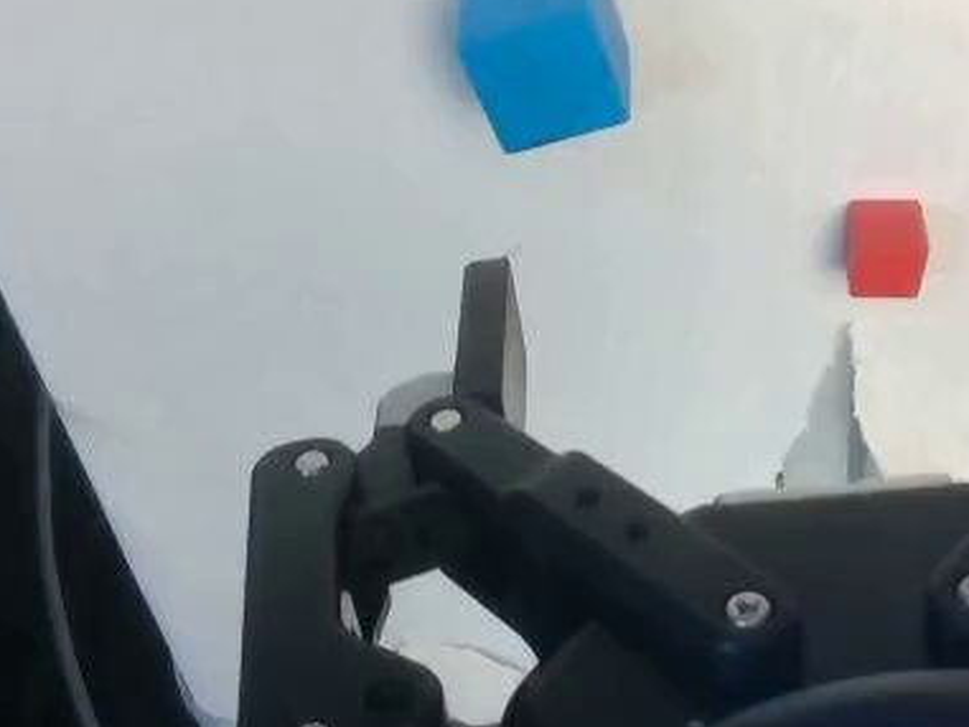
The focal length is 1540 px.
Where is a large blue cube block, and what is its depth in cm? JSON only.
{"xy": [542, 44], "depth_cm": 53.3}
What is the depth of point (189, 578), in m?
0.84
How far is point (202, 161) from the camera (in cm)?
64.0
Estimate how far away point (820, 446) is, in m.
0.74
